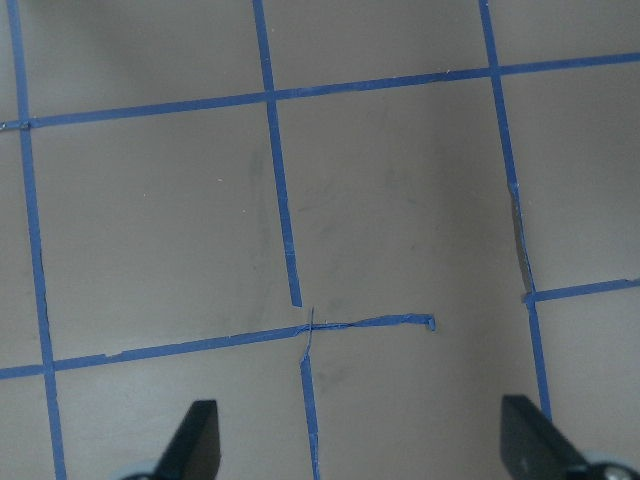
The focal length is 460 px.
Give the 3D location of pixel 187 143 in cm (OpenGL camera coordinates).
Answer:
(-13.2, 9.7, -45.7)

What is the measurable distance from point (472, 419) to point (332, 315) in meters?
0.176

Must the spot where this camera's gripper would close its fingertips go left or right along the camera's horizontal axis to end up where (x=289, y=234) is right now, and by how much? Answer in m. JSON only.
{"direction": "left", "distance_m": 0.044}

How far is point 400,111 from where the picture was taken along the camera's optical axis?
472 mm

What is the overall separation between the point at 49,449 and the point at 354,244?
35.2 centimetres

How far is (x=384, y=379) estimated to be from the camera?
0.461m

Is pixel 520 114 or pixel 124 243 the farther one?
pixel 520 114

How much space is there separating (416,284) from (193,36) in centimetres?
33.3

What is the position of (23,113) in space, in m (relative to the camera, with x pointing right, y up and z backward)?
(-0.289, 0.125, -0.449)

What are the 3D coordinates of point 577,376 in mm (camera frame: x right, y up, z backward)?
(262, -138, -474)

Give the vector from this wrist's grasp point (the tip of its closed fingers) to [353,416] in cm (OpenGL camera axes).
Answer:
(1.9, -11.5, -29.8)

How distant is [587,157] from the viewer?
0.482m

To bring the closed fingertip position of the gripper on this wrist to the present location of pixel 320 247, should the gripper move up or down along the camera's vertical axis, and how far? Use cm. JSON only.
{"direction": "up", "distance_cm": 5.2}

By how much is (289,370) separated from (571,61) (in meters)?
0.432

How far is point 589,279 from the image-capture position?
18.81 inches

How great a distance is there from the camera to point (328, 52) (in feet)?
1.540

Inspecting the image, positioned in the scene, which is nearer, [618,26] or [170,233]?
[170,233]

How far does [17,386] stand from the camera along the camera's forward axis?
0.439 m

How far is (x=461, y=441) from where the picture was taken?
1.522 ft

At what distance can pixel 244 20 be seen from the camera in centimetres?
46.5

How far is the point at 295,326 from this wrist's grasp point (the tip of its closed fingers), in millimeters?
301

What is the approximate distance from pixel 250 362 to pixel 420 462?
7.72 inches

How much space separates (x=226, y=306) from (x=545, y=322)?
1.059 ft

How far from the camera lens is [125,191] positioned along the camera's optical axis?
0.452 m
